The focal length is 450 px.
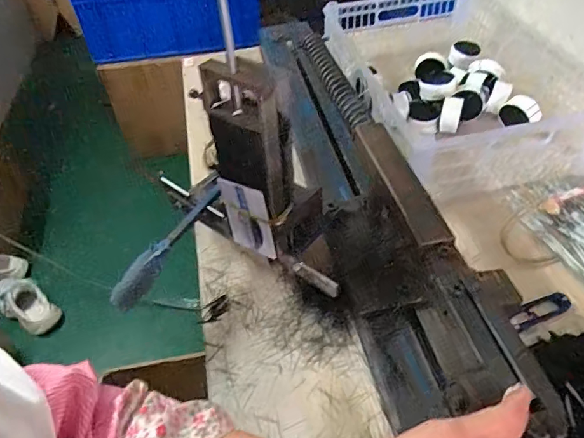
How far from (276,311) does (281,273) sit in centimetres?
4.9

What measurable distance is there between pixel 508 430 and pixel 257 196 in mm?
252

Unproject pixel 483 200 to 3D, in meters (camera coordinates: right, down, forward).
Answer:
(0.248, -0.025, 0.600)

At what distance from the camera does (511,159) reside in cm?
56.6

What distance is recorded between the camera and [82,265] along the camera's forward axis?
1345 millimetres

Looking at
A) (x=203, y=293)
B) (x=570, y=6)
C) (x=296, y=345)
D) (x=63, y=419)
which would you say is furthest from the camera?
(x=570, y=6)

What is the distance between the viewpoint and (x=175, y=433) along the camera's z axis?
28.4cm

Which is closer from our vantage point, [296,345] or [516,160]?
[296,345]

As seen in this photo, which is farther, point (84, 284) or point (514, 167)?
point (84, 284)

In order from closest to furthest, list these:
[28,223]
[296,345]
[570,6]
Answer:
1. [296,345]
2. [570,6]
3. [28,223]

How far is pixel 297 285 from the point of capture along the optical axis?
52.6 centimetres

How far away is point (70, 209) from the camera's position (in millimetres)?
1230

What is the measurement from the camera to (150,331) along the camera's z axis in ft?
4.655

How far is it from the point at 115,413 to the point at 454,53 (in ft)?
2.410

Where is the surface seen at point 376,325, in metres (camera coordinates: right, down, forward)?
(0.082, 0.105, 0.452)

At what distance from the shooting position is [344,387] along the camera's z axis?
0.448m

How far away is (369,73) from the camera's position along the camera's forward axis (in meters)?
0.684

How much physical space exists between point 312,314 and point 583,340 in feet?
0.860

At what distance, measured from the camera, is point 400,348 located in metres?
0.446

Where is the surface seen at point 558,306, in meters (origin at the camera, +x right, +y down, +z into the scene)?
(0.278, 0.091, 0.489)

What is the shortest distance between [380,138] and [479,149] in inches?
7.35

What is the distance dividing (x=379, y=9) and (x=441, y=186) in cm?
35.9

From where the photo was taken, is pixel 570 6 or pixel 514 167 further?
pixel 570 6
